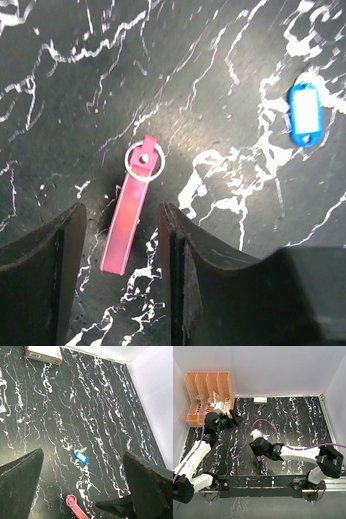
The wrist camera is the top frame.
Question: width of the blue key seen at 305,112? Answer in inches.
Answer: 1.0 inches

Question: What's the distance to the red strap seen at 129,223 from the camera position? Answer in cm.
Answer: 20.6 centimetres

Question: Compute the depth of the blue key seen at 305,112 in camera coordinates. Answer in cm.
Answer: 20.8 centimetres

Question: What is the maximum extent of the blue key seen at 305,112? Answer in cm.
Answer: 5.0 centimetres

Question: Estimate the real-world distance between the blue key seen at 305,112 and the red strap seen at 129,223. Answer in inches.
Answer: 6.1 inches

